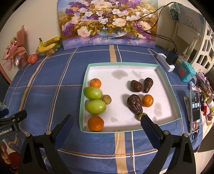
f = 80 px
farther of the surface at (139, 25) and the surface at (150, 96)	The surface at (139, 25)
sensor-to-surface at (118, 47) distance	0.41m
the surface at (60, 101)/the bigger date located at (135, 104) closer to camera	The bigger date located at (135, 104)
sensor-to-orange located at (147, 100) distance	0.20m
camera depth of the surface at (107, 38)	0.40m
